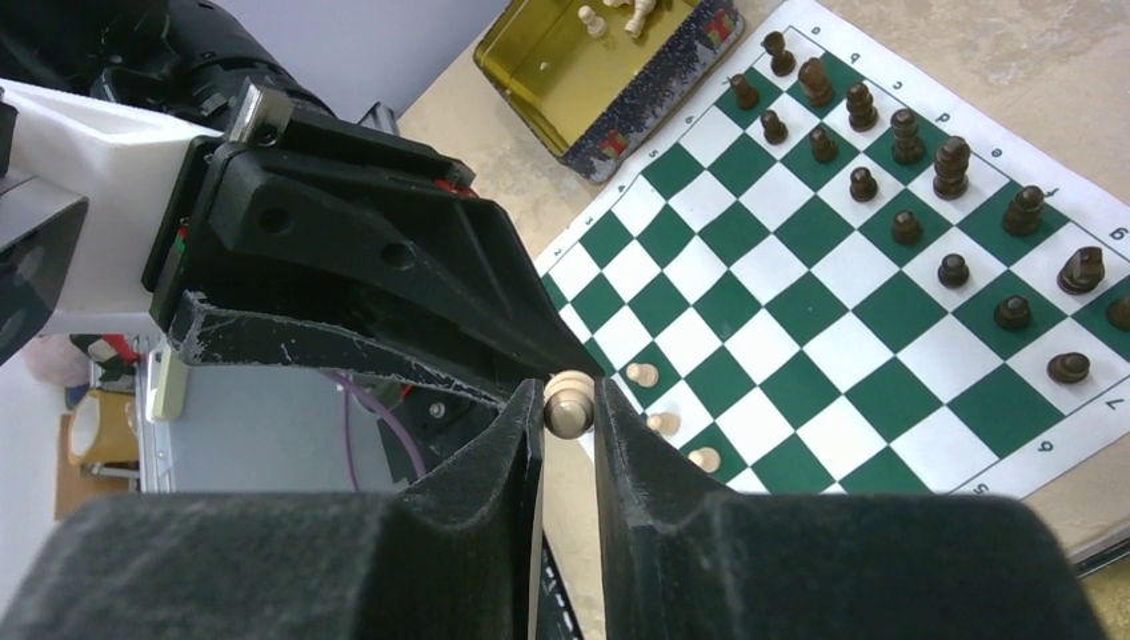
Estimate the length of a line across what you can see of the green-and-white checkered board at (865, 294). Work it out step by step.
Real size ≈ 33.0 cm
Endpoints: (673, 119), (1061, 472)
Size in the image = √((1061 − 673)² + (472 − 119)²) = 525 px
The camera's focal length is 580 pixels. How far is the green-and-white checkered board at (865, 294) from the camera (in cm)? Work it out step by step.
Distance = focal length × real size ÷ size in the image = 580 × 33.0 ÷ 525 = 36.5 cm
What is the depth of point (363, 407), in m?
0.58
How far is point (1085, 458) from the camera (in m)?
0.28
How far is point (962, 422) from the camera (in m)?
0.31
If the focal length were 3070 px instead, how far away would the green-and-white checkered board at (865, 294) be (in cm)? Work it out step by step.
Distance = focal length × real size ÷ size in the image = 3070 × 33.0 ÷ 525 = 193.0 cm
